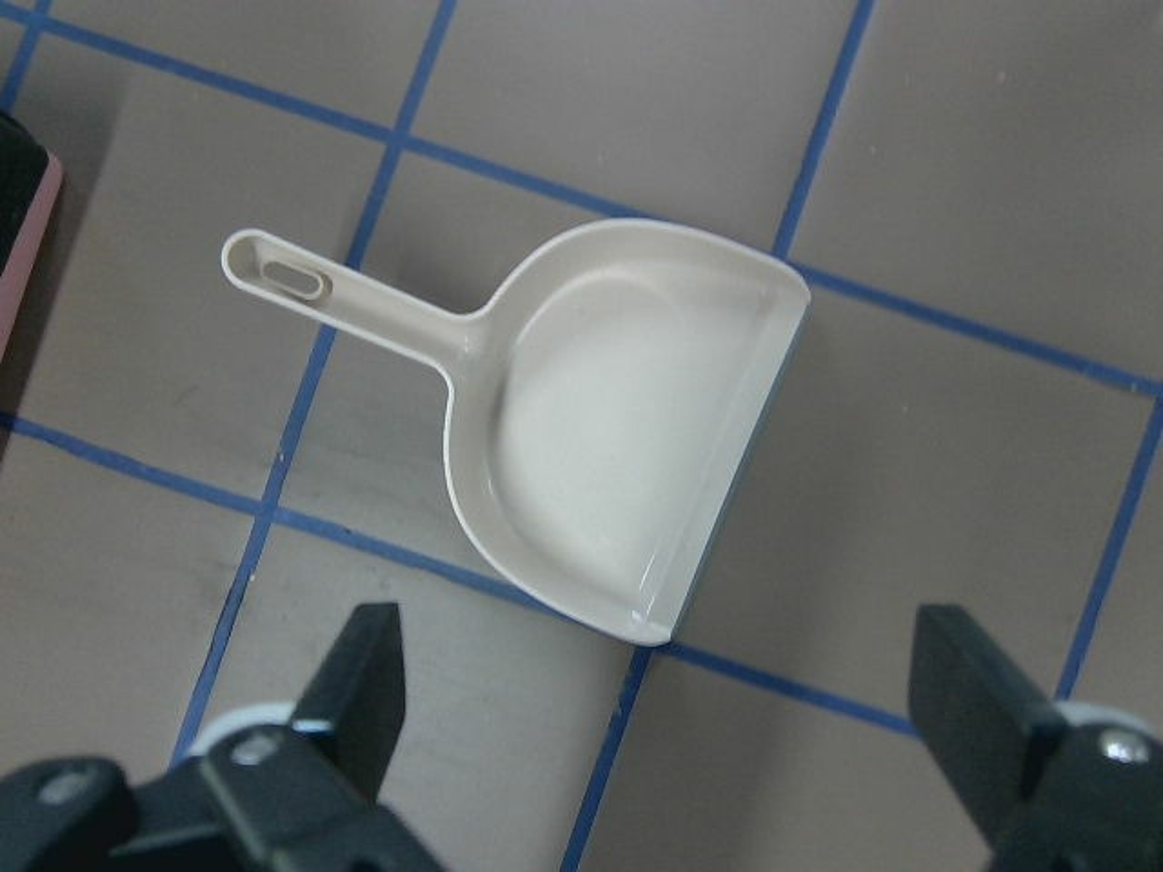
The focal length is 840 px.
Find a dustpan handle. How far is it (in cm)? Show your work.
Pixel: (264, 264)
Edge pixels: (224, 248), (468, 352)
Span in pixels = √((468 − 224)² + (352 − 248)²) = 265 px
Physical span ≈ 15.6 cm
Depth = focal length × physical span ÷ span in pixels = 840 × 15.6 ÷ 265 = 49.4 cm
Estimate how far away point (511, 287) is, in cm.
50.9
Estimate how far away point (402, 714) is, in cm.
14.2
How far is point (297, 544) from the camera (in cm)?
49.7
